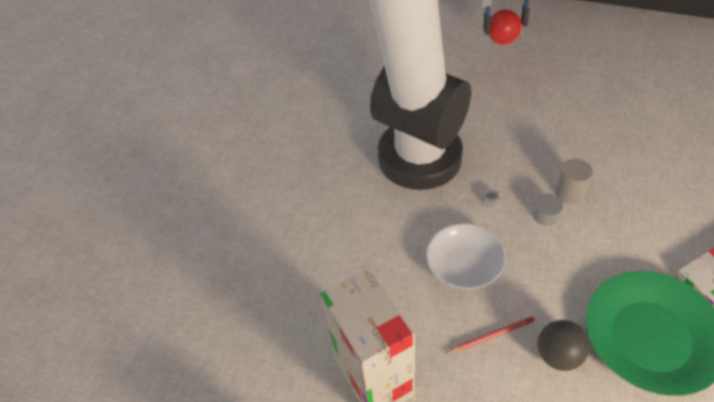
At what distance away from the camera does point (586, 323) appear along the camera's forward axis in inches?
31.20

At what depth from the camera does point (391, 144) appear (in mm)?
1016

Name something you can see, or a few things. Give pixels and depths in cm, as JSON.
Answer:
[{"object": "plate", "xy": [657, 333], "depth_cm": 79.4}, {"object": "box", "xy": [371, 342], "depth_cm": 63.3}, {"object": "cap", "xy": [547, 209], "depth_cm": 91.4}, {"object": "cylinder", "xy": [574, 180], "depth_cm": 91.1}]

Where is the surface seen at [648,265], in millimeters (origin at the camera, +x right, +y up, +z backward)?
(436, -95, -869)

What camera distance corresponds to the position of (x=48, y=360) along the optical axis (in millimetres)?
847

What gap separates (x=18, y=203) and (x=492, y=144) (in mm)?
799

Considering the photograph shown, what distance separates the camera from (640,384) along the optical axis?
73.5 centimetres

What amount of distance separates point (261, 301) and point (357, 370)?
25.6 cm

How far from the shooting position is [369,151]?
3.468ft

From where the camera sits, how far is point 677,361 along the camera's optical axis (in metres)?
0.77

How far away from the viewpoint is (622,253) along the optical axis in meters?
0.89

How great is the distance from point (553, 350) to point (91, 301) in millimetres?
655

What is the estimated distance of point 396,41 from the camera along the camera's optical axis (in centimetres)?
76.6

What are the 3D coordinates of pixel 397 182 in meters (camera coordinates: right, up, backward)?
(0.067, 0.030, -0.994)

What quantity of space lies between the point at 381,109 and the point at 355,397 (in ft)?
1.38
